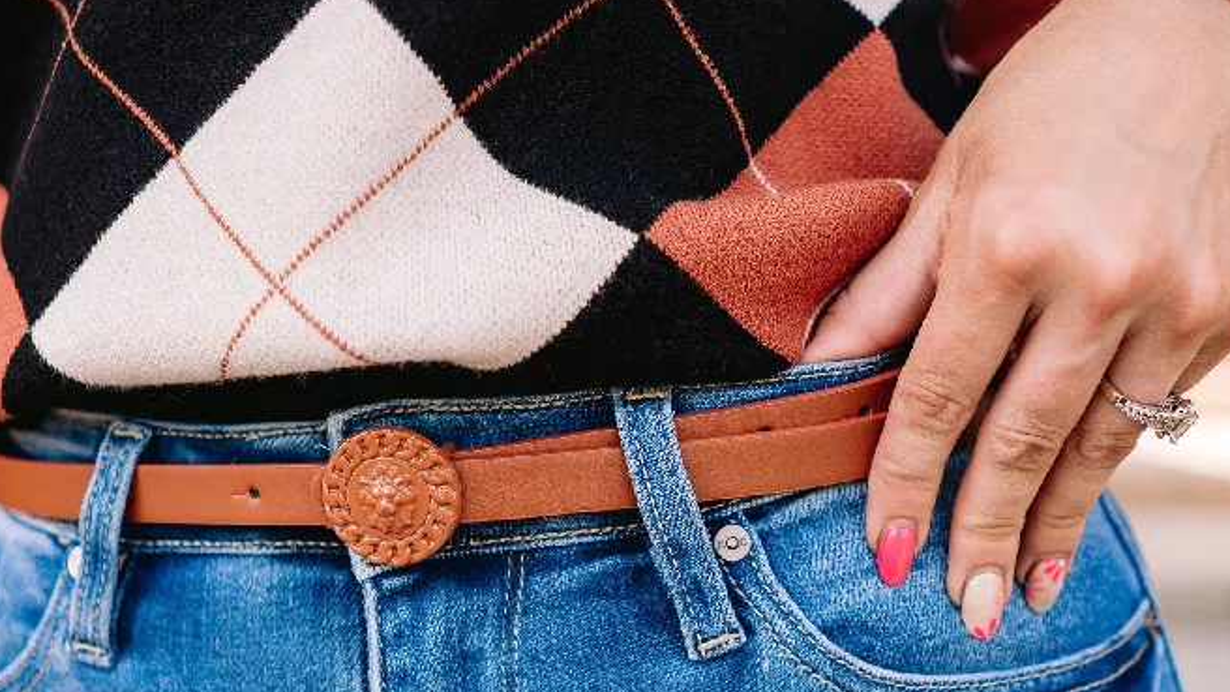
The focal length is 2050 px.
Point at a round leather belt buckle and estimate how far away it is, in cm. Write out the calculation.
Location: (390, 496)
Endpoints: (336, 451), (445, 541)
Apparent span = √((445 − 336)² + (541 − 451)²) = 141 px
Physical span ≈ 3.7 cm
Depth = focal length × physical span / apparent span = 2050 × 3.7 / 141 = 53.8 cm
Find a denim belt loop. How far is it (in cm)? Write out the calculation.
Location: (675, 526)
Endpoints: (632, 392), (719, 655)
Apparent span = √((719 − 632)² + (655 − 392)²) = 277 px
Physical span ≈ 7.3 cm
Depth = focal length × physical span / apparent span = 2050 × 7.3 / 277 = 54.0 cm
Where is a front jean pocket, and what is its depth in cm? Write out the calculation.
Location: (921, 619)
Endpoints: (734, 582), (1154, 642)
Apparent span = √((1154 − 734)² + (642 − 582)²) = 424 px
Physical span ≈ 11.5 cm
Depth = focal length × physical span / apparent span = 2050 × 11.5 / 424 = 55.6 cm
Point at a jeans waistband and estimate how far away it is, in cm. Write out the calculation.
Location: (411, 417)
Endpoints: (14, 447), (899, 357)
Apparent span = √((899 − 14)² + (447 − 357)²) = 890 px
Physical span ≈ 24.2 cm
Depth = focal length × physical span / apparent span = 2050 × 24.2 / 890 = 55.7 cm
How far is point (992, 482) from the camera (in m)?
0.56
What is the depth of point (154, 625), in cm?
57.7
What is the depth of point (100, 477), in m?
0.57
